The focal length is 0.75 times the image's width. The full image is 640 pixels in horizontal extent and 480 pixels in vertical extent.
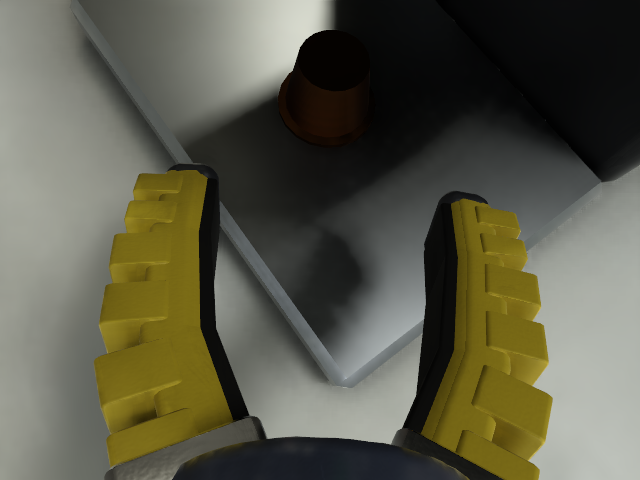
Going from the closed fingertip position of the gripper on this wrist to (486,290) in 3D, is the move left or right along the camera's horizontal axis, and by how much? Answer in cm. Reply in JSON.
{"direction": "right", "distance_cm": 3.3}

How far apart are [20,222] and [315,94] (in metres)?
0.128

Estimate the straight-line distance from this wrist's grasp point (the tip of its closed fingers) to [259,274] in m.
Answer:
0.063

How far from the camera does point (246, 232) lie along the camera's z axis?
0.592 ft

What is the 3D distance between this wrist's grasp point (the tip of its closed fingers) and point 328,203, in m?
0.066

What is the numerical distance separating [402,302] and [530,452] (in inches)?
3.88

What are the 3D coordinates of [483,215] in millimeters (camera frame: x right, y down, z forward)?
(40, -6, 119)

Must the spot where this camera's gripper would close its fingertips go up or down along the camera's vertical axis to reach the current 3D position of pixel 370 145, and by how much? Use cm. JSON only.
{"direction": "up", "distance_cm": 3.9}

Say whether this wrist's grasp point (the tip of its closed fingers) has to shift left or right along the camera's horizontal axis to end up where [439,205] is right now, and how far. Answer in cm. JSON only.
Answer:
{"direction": "right", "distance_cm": 3.0}

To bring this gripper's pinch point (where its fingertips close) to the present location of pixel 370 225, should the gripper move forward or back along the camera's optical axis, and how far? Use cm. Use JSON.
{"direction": "forward", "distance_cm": 6.3}

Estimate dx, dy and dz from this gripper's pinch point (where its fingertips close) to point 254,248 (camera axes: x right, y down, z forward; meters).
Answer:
(-0.026, 0.002, 0.056)

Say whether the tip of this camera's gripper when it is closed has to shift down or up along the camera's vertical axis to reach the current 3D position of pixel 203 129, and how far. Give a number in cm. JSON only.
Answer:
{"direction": "up", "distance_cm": 4.4}

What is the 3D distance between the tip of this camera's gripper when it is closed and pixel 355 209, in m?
0.067

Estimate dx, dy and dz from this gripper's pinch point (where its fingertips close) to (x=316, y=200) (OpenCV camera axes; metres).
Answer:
(-0.003, -0.016, 0.064)

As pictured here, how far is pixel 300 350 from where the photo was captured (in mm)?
189

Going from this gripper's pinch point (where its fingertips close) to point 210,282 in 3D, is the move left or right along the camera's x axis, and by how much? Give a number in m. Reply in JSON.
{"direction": "left", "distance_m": 0.023}

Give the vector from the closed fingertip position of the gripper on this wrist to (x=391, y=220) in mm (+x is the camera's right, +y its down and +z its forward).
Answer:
(26, -8, 64)

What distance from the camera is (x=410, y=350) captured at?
7.58 inches

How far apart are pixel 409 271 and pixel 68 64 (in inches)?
6.91

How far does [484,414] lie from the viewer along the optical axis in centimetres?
7.9
